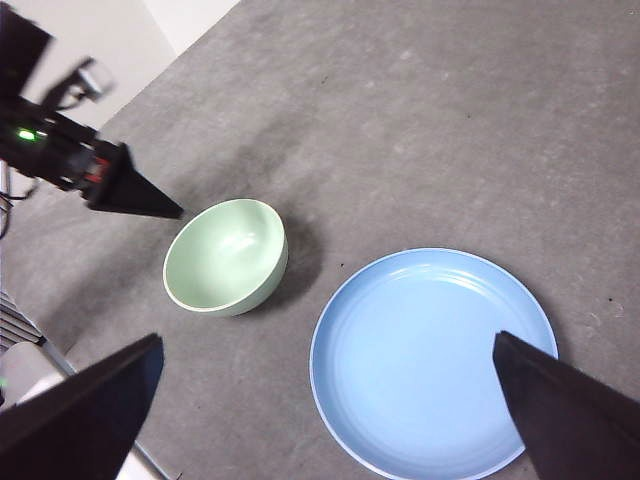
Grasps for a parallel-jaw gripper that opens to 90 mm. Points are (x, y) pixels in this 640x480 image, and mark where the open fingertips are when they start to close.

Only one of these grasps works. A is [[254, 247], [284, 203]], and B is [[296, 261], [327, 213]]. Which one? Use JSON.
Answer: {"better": "A", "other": "finger_hits_object"}

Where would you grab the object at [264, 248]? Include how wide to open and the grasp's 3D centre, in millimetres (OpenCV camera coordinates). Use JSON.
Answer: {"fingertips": [[246, 288], [297, 298]], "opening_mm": 61, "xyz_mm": [-57, 56, 456]}

